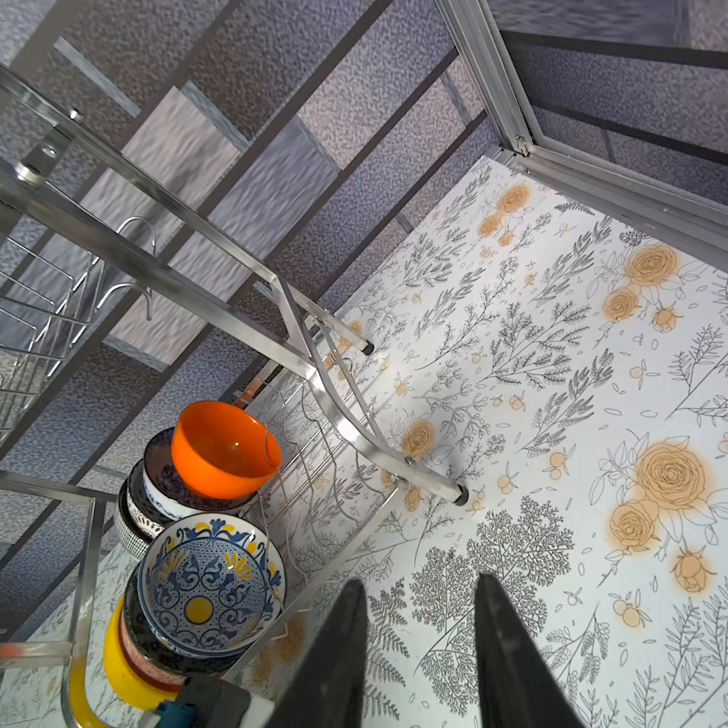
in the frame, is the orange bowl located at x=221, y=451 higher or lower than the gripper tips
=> higher
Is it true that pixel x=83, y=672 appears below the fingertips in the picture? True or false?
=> true
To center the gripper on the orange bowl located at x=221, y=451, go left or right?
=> left
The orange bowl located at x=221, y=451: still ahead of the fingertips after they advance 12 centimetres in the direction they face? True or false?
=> true
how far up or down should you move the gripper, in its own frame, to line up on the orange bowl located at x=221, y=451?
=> down: 19.0 centimetres
